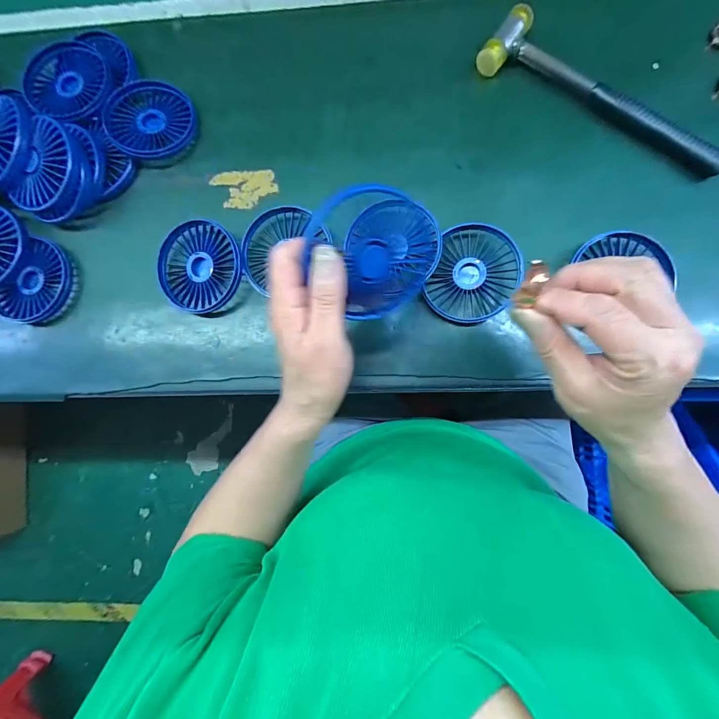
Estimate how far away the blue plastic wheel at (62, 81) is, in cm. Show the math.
Opposite edges: (22, 81), (112, 81)
Real size: about 9.4 cm
Apparent size = 112 - 22 = 90 px
Focal length: about 350 px
Depth = focal length * real size / apparent size = 350 * 9.4 / 90 = 36.6 cm
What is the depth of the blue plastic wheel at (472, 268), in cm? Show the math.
Opposite edges: (471, 223), (471, 325)
Real size: about 9.4 cm
Apparent size = 325 - 223 = 102 px
Depth = focal length * real size / apparent size = 350 * 9.4 / 102 = 32.3 cm
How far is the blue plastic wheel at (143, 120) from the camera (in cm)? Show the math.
Opposite edges: (101, 120), (198, 120)
Real size: about 10.1 cm
Apparent size = 198 - 101 = 97 px
Depth = focal length * real size / apparent size = 350 * 10.1 / 97 = 36.4 cm
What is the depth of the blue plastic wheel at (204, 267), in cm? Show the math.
Opposite edges: (199, 219), (199, 315)
Real size: about 9.4 cm
Apparent size = 315 - 219 = 96 px
Depth = focal length * real size / apparent size = 350 * 9.4 / 96 = 34.3 cm
